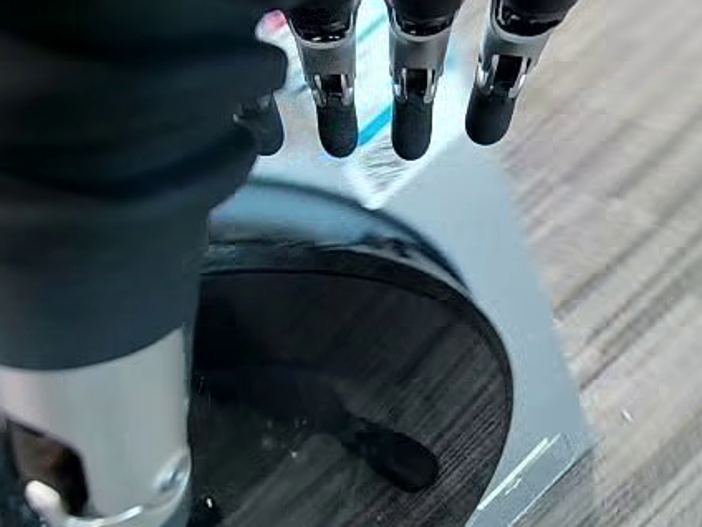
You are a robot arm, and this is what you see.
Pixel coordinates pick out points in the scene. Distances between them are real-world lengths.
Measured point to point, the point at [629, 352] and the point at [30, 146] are 0.72 meters apart.
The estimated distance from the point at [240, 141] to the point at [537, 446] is 0.49 meters.
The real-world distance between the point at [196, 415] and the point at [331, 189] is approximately 0.12 meters.
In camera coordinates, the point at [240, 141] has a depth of 0.07 meters.
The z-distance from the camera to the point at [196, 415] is 0.24 meters.
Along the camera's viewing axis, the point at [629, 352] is 0.65 meters out.
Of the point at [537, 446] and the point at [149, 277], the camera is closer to the point at [149, 277].
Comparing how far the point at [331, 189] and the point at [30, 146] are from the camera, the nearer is the point at [30, 146].
